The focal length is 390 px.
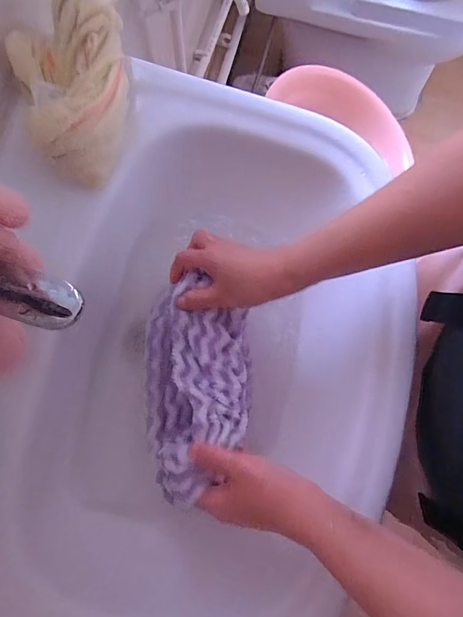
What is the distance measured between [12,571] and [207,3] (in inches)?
38.95

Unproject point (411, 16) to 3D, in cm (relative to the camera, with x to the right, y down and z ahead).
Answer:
(47.5, -77.1, 103.3)

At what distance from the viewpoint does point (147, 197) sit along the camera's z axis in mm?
459

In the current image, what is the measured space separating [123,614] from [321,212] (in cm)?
45.0

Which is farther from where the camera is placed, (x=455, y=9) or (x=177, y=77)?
(x=455, y=9)

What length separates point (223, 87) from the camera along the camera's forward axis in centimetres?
42.7

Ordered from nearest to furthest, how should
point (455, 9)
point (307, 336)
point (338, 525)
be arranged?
point (338, 525) → point (307, 336) → point (455, 9)

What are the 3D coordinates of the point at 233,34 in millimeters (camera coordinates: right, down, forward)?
(5, -761, 1091)

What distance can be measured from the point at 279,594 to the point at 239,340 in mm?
241

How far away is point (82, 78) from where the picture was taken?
0.354 m

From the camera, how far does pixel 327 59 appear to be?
1.220 metres

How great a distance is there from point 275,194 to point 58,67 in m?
0.252

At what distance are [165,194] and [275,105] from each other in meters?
0.156

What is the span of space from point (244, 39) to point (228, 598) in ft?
4.248

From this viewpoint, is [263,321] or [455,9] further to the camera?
[455,9]

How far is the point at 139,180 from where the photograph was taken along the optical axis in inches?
17.59

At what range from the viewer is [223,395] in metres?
0.393

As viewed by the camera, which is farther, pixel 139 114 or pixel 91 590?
pixel 139 114

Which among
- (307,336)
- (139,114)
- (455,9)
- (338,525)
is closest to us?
(338,525)

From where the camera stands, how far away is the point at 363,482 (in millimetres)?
410

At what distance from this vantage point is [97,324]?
47.2cm

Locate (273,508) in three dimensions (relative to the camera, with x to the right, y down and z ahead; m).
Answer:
(0.031, 0.150, 0.297)

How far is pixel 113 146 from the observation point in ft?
1.238
